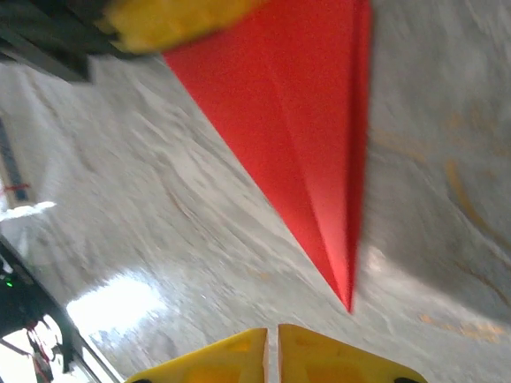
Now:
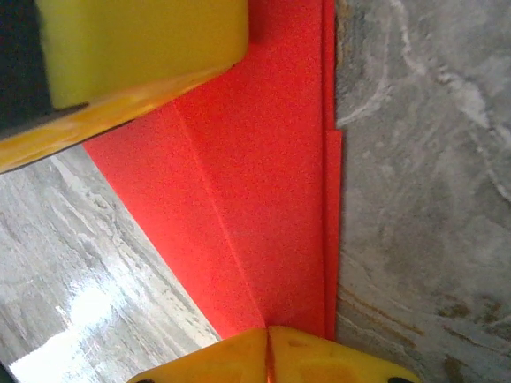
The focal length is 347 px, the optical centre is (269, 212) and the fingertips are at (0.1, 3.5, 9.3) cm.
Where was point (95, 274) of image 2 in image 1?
[164, 180]
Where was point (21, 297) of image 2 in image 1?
[88, 226]
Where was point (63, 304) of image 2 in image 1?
[129, 219]
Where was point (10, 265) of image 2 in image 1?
[81, 197]
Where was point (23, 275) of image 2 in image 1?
[93, 204]
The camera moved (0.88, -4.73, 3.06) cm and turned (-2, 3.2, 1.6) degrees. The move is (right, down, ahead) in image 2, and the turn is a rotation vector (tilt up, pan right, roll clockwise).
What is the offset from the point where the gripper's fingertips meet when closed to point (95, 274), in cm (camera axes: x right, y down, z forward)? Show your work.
In image 1: (164, 180)
Lens distortion: small
Corrected for the turn = (164, 180) rotated by (2, -3.2, -1.6) degrees = (141, 170)
Parallax in y = 170 - 274 = -104 px
Pixels from centre = 170 - 212 = -42 px
Depth = (focal length * move down - pixels from centre * move ahead) / parallax = (347 * (-4.73) - (-42) * 3.06) / (-104) = (-1641.31 - (-128.52)) / (-104) = -1512.79 / (-104) = 14.5 cm
Right of the camera: about -7.4 cm
Down from the camera: about 2.7 cm
From the fingertips = (right, down, depth) - fingertips = (-7.4, 2.7, 14.5) - (0.1, 3.5, 9.3) = (-7.5, -0.8, 5.2) cm
Between the fingers? no
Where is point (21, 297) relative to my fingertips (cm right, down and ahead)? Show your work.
In image 1: (88, 226)
Lens distortion: small
Corrected for the turn = (88, 226) rotated by (2, -3.2, -1.6) degrees = (63, 220)
Parallax in y = 220 - 297 = -77 px
Pixels from centre = 220 - 212 = 8 px
Depth = (focal length * move down - pixels from centre * move ahead) / parallax = (347 * (-4.73) - 8 * 3.06) / (-77) = (-1641.31 - 24.48) / (-77) = -1665.79 / (-77) = 21.6 cm
Right of the camera: about -15.7 cm
Down from the camera: about 5.4 cm
From the fingertips = (right, down, depth) - fingertips = (-15.7, 5.4, 21.6) - (0.1, 3.5, 9.3) = (-15.8, 1.9, 12.3) cm
Between the fingers? no
